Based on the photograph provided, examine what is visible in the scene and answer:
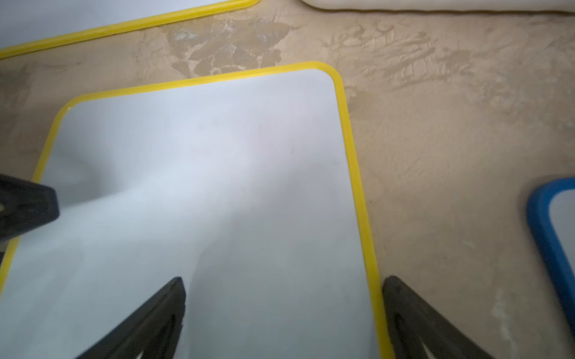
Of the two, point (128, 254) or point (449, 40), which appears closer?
point (128, 254)

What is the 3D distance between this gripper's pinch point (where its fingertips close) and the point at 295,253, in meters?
0.020

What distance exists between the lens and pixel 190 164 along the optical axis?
0.441ft

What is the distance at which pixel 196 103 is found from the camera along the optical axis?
0.151 metres

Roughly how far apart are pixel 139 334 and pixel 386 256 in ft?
0.358

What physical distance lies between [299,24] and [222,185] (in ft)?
0.449

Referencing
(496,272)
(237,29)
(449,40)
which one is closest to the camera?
(496,272)

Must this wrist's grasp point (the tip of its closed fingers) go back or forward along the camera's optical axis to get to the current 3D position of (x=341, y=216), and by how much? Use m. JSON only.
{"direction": "forward", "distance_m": 0.019}

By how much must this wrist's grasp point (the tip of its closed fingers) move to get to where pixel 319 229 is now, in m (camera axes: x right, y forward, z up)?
(0.019, 0.018, 0.023)

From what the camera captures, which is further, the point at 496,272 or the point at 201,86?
the point at 201,86

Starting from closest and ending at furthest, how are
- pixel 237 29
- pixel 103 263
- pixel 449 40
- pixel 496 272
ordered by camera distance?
pixel 496 272
pixel 103 263
pixel 449 40
pixel 237 29

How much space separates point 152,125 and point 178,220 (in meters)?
0.073

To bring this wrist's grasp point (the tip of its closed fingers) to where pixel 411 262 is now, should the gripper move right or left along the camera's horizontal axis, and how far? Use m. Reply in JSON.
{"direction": "right", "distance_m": 0.064}

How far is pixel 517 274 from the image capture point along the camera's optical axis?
97 mm

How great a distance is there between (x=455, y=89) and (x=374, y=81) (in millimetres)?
51

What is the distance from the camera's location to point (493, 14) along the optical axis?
14.7cm

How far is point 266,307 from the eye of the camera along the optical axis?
4.07 inches

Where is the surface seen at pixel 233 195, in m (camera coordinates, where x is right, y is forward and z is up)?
(-0.031, 0.125, -0.010)

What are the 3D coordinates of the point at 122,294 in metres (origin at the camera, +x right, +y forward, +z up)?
(-0.091, 0.113, -0.061)

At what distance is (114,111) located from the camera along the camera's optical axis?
157 mm

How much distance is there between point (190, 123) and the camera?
0.145 metres

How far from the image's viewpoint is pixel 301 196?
0.120 m

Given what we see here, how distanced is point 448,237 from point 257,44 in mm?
178

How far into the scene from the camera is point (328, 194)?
0.119m

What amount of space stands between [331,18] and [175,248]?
194 millimetres

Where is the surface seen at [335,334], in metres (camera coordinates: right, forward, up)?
(0.025, 0.097, -0.070)
